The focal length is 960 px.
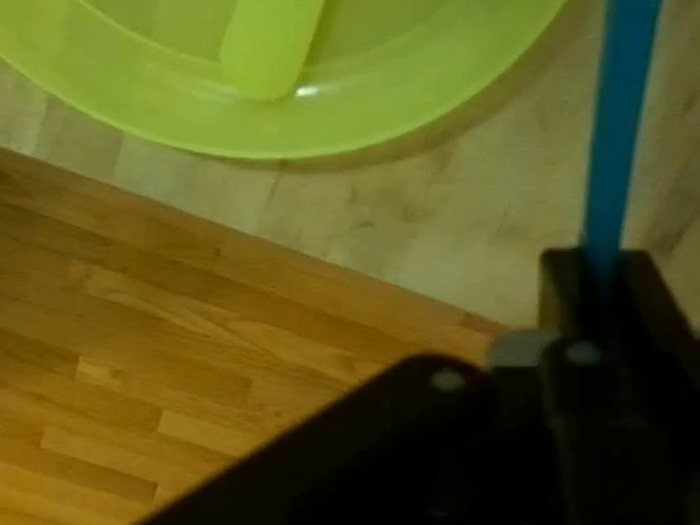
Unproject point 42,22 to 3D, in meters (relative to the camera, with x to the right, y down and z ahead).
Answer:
(-0.082, -0.065, 0.262)

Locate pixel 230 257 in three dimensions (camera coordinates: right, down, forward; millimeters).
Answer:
(-168, -9, 1388)

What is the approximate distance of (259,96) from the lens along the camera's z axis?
0.268m

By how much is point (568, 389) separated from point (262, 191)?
188 mm

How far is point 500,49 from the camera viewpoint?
0.800 ft

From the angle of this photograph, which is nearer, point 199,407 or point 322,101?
point 322,101

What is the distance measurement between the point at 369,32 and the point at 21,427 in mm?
1486

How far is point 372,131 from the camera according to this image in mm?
259

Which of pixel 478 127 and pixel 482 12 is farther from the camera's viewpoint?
pixel 478 127

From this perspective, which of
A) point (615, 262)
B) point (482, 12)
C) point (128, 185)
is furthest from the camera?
point (128, 185)

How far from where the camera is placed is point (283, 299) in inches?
55.93

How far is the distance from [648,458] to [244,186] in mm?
211

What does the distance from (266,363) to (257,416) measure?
10.9cm

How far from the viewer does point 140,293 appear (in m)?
1.439

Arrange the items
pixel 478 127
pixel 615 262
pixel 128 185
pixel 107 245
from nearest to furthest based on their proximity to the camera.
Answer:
pixel 615 262 → pixel 478 127 → pixel 128 185 → pixel 107 245

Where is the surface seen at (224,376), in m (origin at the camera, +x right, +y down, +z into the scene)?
(-0.192, 0.174, 1.512)

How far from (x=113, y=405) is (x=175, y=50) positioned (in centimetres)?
136.3

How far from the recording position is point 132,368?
151.9 cm

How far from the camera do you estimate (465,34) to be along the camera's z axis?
252 millimetres

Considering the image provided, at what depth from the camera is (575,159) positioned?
0.279 m

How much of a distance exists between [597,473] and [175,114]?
19.6 cm

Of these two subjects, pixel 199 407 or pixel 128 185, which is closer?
pixel 128 185

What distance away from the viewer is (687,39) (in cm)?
25.5
